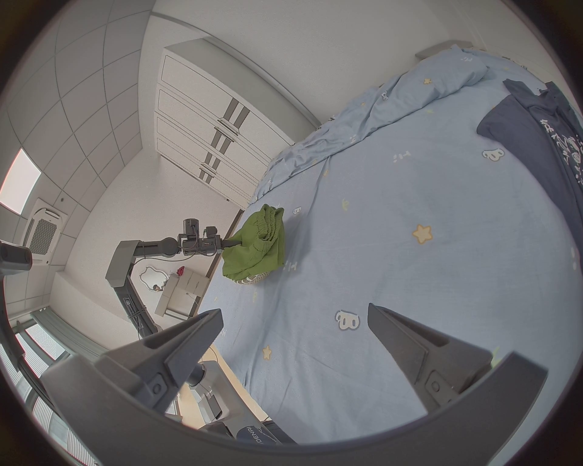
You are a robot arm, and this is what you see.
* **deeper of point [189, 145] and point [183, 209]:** point [183, 209]
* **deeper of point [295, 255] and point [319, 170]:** point [319, 170]
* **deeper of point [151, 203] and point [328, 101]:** point [151, 203]
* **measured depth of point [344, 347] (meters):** 0.2
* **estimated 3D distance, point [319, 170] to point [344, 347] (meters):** 0.6
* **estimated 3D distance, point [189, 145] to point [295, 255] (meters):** 2.0
